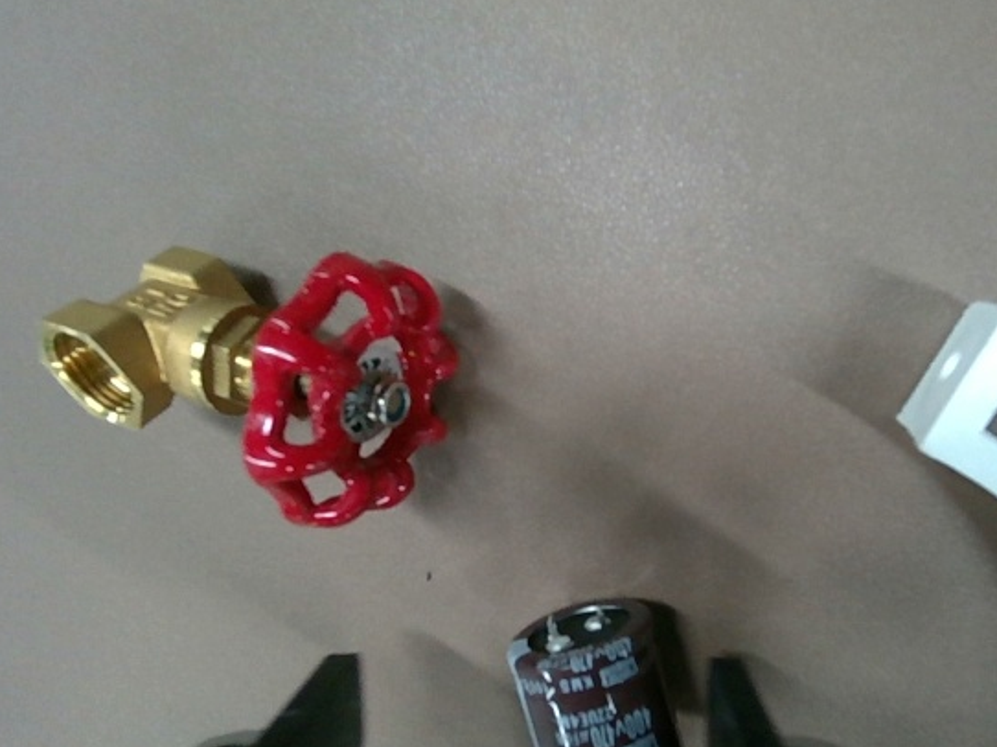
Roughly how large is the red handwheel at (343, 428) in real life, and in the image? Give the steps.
Actual size ≈ 4.7 cm
Opposite edges: (327, 526), (370, 264)
Size in pixels = sqrt((370 - 327)^2 + (526 - 264)^2) = 266 px
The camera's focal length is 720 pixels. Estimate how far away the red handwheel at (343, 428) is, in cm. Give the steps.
Distance from the camera = focal length * actual size / size in pixels = 720 * 4.7 / 266 = 12.7 cm
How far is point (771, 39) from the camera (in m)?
0.13
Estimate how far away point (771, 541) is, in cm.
14.8
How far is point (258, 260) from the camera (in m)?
0.16
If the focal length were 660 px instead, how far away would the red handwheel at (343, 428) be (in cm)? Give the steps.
Distance from the camera = focal length * actual size / size in pixels = 660 * 4.7 / 266 = 11.7 cm
